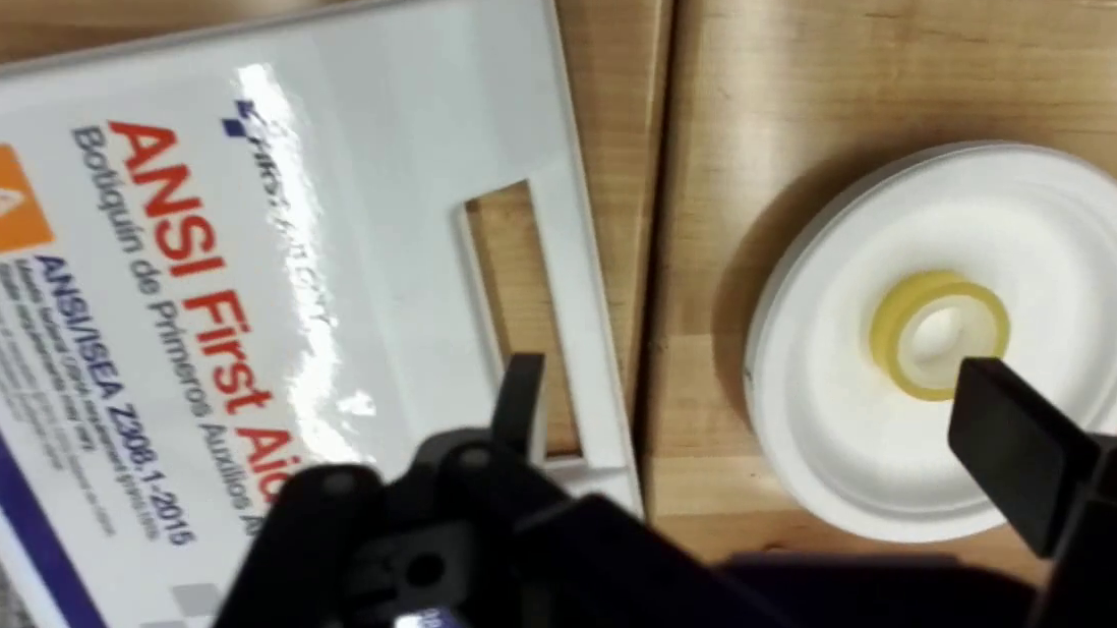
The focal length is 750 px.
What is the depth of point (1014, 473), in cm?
13.6
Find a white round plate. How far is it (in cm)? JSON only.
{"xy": [1091, 228], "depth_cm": 26.5}
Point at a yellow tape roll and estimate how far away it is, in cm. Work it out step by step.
Position in the image: (890, 330)
Edges: (884, 373), (988, 288)
Size in pixels = sqrt((988 - 884)^2 + (373 - 288)^2) = 134 px
Real size ≈ 4.7 cm
Depth = focal length * real size / size in pixels = 750 * 4.7 / 134 = 26.3 cm
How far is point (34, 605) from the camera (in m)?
0.237
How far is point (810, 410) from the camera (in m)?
0.270
